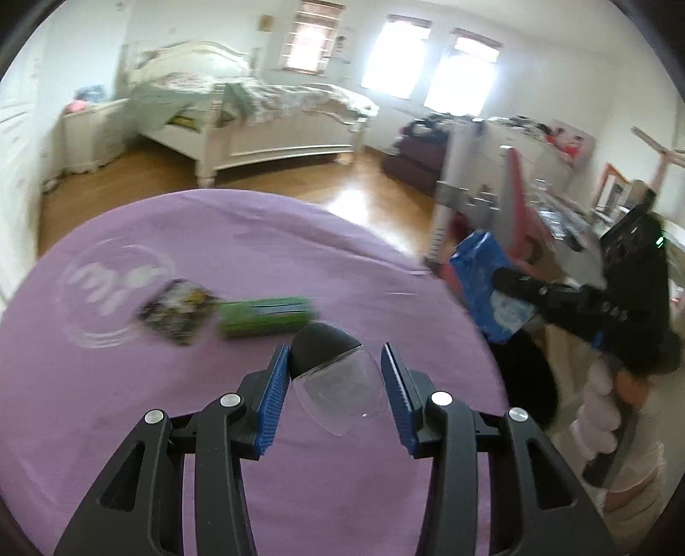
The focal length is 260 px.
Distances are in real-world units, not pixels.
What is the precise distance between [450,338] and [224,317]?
0.218 m

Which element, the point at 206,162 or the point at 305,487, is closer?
the point at 305,487

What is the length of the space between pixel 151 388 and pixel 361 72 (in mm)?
4221

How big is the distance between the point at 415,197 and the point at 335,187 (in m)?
0.879

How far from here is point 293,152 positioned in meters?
1.851

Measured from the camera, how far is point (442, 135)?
222.8 cm

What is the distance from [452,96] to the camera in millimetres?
2403

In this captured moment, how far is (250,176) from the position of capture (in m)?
1.739

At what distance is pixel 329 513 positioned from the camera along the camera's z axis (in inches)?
4.63

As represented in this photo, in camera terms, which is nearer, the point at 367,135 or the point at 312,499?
the point at 312,499

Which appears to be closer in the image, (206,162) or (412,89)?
(206,162)

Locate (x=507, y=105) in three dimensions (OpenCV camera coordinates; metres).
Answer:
(1.983, -2.089, 2.010)

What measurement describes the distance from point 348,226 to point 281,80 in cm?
399.1

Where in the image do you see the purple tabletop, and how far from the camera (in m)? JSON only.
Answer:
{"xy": [129, 406], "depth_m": 0.123}

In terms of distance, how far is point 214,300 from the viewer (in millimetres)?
213

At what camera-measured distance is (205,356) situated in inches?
6.84

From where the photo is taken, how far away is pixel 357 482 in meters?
0.137

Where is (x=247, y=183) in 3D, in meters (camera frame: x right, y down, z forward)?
(-0.612, -0.713, 1.649)
